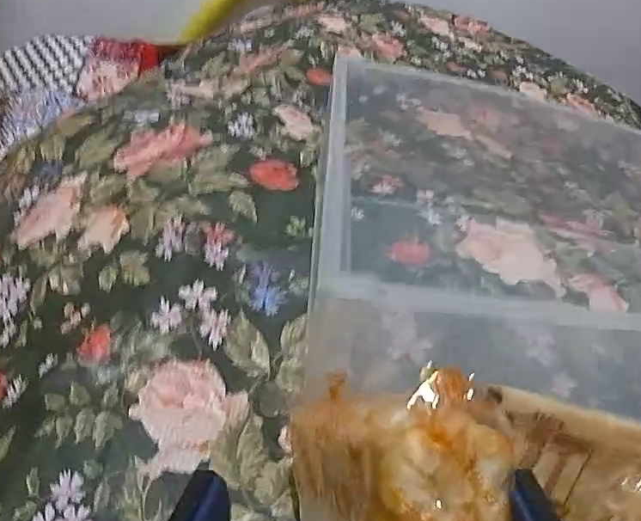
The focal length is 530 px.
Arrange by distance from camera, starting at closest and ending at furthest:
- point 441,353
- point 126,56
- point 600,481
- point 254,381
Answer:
1. point 600,481
2. point 441,353
3. point 254,381
4. point 126,56

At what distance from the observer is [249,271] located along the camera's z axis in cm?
23.5

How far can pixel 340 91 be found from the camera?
0.214m

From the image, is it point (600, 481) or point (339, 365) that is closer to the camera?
point (600, 481)

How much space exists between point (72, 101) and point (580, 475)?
962mm

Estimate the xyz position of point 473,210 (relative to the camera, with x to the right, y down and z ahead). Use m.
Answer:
(0.086, -0.030, 0.291)

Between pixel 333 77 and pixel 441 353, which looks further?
pixel 333 77

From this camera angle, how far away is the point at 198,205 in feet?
0.846

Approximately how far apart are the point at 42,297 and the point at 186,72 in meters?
0.398

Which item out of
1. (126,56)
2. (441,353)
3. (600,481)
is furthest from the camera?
(126,56)

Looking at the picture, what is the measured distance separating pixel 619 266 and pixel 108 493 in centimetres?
28.5

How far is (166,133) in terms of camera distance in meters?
0.318

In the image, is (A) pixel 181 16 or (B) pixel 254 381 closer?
(B) pixel 254 381

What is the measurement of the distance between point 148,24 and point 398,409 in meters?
1.613

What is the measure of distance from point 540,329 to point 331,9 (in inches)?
24.50

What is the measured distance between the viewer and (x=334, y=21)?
1.974 ft

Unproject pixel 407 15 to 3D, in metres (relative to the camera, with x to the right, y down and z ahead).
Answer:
(0.115, -0.353, 0.688)

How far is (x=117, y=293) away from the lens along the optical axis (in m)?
0.215

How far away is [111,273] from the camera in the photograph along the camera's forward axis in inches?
8.88

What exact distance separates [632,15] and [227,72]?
4.980ft

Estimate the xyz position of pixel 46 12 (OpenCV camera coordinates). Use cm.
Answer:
(-84.4, -79.2, 134.7)

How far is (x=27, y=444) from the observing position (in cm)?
15.6

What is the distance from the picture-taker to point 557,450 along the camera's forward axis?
10.5 cm
